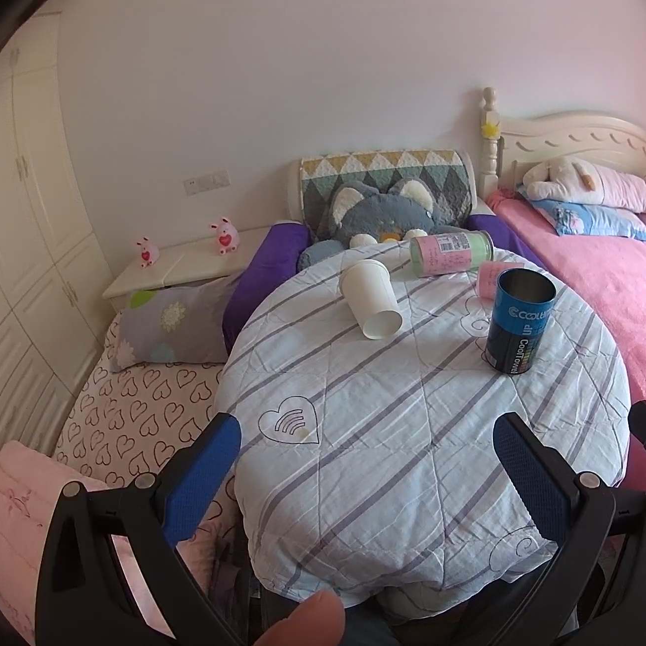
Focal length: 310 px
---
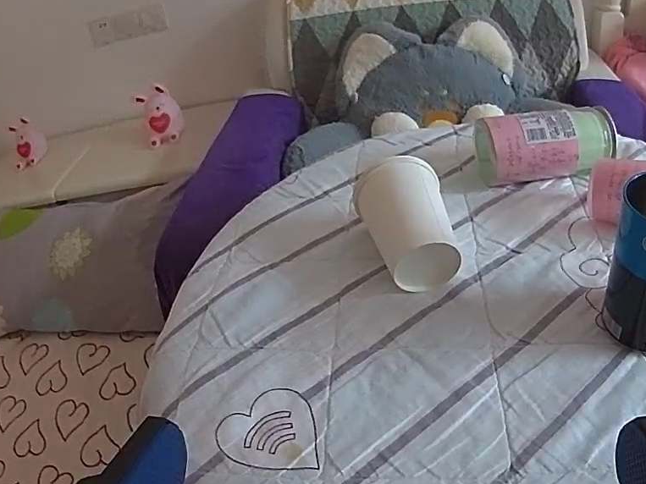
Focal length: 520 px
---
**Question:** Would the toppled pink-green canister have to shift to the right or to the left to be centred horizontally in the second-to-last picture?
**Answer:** left

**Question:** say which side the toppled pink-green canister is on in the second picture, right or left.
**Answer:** right

